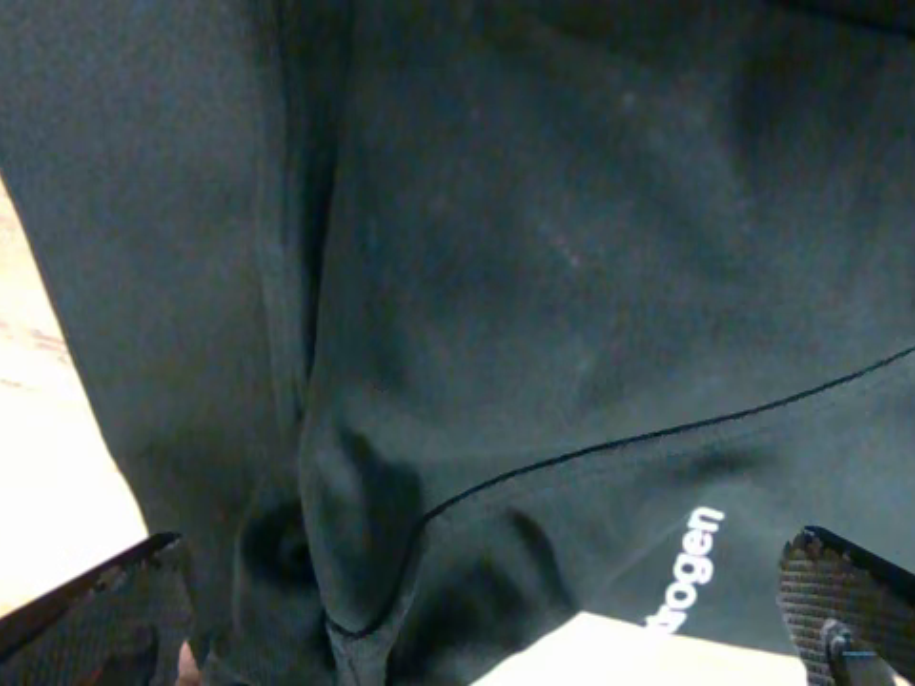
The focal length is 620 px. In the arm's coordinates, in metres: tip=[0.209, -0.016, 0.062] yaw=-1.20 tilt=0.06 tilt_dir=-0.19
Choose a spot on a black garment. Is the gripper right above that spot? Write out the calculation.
Black garment: at (528, 275)
Spot straight below the gripper: (477, 376)
Gap right in the image ≈ 0.012 m
Gap up in the image ≈ 0.025 m
Image right, in the arm's axes = (cos(yaw), sin(yaw)) = (cos(-1.20), sin(-1.20)) = (0.362, -0.932)
Image up, in the arm's axes = (-sin(yaw), cos(yaw)) = (0.932, 0.362)
Move = gap right * image right + gap up * image up = 0.012 * (0.362, -0.932) + 0.025 * (0.932, 0.362) = (0.028, -0.002) m
Target = tip + move = (0.209, -0.016) + (0.028, -0.002) = (0.237, -0.018) m
Length of the move = sqrt(0.028^2 + (-0.002)^2) = 0.028 m
Lined up (within 0.02 m)? 0.028 >= 0.02, so no
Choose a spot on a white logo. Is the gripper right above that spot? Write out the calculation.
White logo: at (694, 564)
Spot straight below the gripper: (477, 376)
Gap right in the image ≈ 0.065 m
Gap up in the image ≈ -0.064 m
Image right, in the arm's axes = (cos(yaw), sin(yaw)) = (cos(-1.20), sin(-1.20)) = (0.362, -0.932)
Image up, in the arm's axes = (-sin(yaw), cos(yaw)) = (0.932, 0.362)
Move = gap right * image right + gap up * image up = 0.065 * (0.362, -0.932) + (-0.064) * (0.932, 0.362) = (-0.036, -0.084) m
Target = tip + move = (0.209, -0.016) + (-0.036, -0.084) = (0.173, -0.100) m
Length of the move = sqrt((-0.036)^2 + (-0.084)^2) = 0.091 m
Lined up (within 0.02 m)? 0.091 >= 0.02, so no
